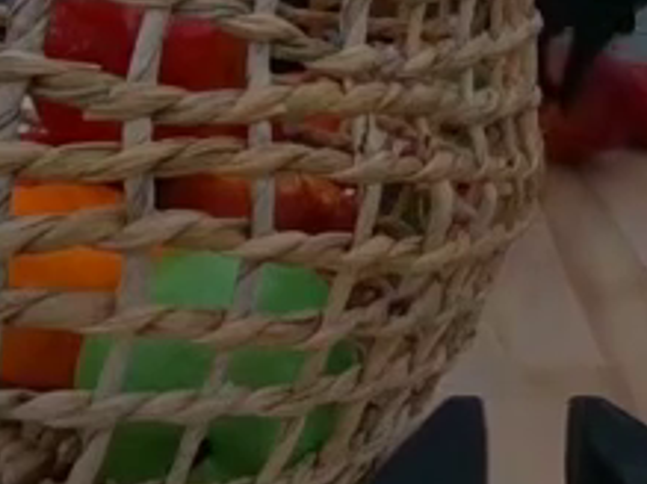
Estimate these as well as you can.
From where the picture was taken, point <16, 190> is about 8 inches away.
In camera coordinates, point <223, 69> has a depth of 8 inches.
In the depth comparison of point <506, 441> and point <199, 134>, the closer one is point <199, 134>.
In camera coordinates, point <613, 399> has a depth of 15 inches.
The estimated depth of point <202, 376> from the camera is 9 inches.
